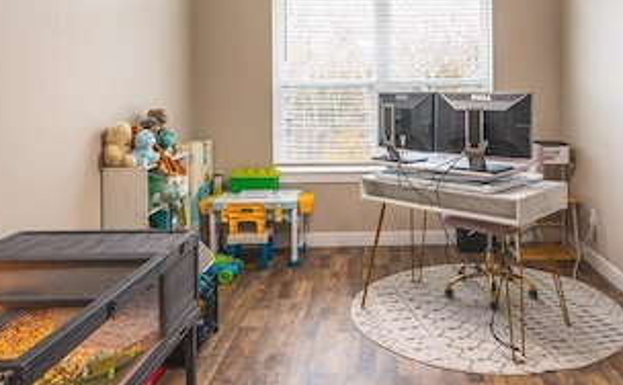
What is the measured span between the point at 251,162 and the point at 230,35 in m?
1.08

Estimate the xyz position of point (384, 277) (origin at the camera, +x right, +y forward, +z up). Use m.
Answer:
(0.54, 4.12, -0.59)

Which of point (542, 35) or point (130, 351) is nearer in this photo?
point (130, 351)

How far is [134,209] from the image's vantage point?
3279 mm

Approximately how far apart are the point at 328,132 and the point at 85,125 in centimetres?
224

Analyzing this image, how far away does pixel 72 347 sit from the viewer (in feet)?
4.72

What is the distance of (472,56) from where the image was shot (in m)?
4.62

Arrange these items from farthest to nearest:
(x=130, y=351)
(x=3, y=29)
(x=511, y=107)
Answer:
(x=511, y=107) > (x=3, y=29) > (x=130, y=351)

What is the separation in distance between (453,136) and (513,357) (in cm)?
117

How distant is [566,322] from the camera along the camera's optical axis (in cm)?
313

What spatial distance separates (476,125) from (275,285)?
6.18 feet

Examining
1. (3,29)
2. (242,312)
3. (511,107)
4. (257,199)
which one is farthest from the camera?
(257,199)

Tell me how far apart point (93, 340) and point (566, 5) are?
4.21 metres

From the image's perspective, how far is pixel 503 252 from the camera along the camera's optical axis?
3233 millimetres

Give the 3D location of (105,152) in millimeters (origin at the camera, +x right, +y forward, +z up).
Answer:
(-1087, 3276, 237)

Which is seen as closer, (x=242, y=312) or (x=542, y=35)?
(x=242, y=312)

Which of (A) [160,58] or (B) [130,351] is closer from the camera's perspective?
(B) [130,351]

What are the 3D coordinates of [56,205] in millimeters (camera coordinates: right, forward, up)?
(-1161, 2886, -40)

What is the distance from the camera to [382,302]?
3642 millimetres

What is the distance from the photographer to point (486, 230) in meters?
3.10

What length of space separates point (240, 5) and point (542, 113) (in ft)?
8.89

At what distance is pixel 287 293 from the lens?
3.94m

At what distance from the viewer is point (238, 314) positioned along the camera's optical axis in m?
3.64
